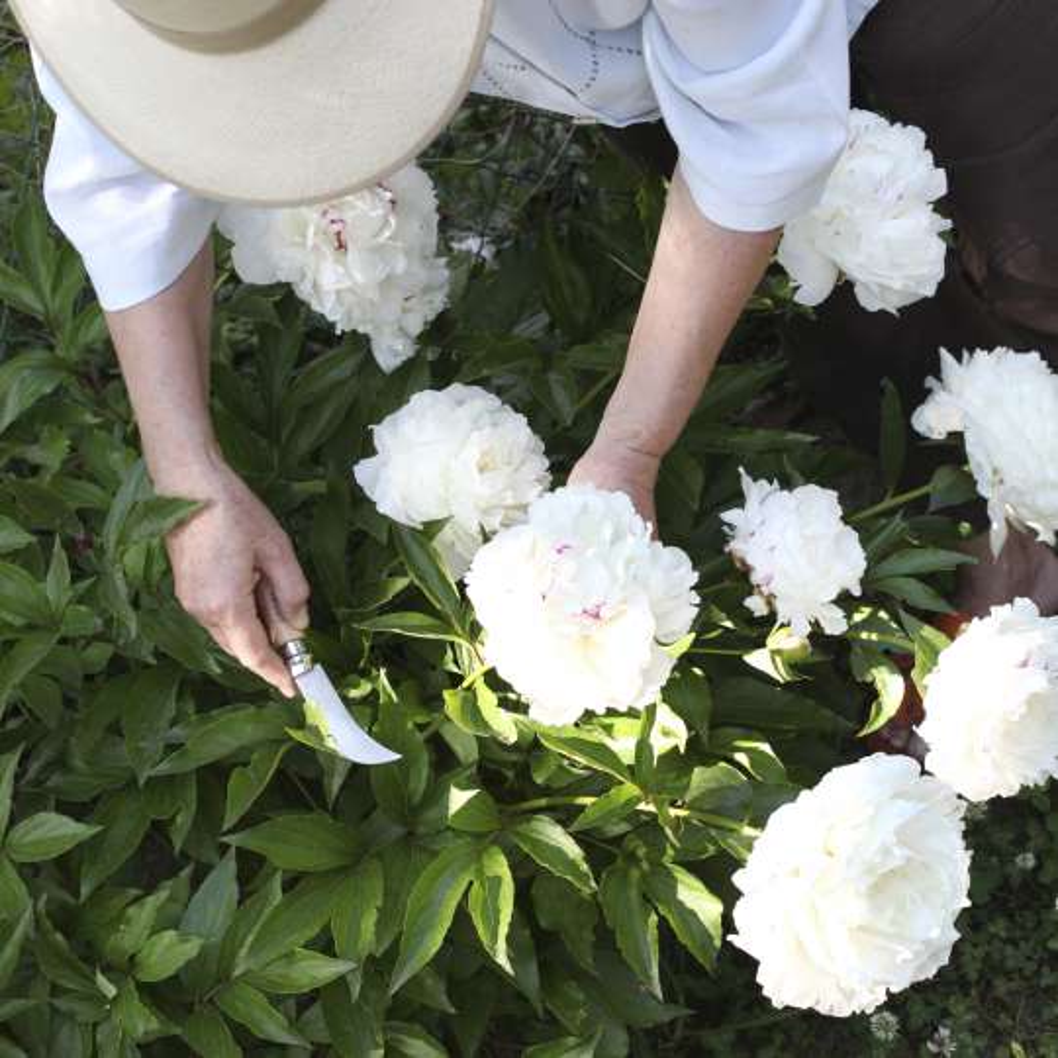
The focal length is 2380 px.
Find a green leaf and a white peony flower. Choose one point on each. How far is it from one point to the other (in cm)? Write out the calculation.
Green leaf: at (433, 908), depth ≈ 169.4 cm
White peony flower: at (855, 888), depth ≈ 154.6 cm
Gap in the image plane ≈ 28.2 cm
Depth gap = 169.4 - 154.6 = 14.8 cm
Total distance = √(gap in the image plane² + depth gap²) = √(28.2² + 14.8²) = 31.8 cm
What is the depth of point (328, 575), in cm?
182.9
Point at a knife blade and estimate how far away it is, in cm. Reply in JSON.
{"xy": [332, 710], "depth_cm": 170.3}
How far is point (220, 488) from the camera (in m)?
1.68
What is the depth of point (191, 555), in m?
1.68
